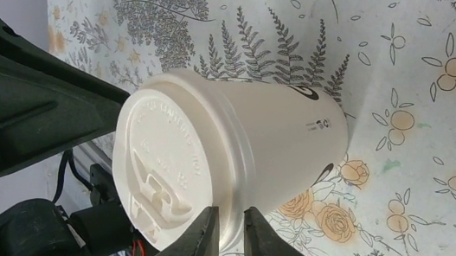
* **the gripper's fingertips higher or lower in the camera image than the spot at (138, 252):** higher
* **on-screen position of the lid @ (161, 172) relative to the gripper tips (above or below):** above
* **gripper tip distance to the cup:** 1 inch
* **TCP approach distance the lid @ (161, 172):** 1 inch
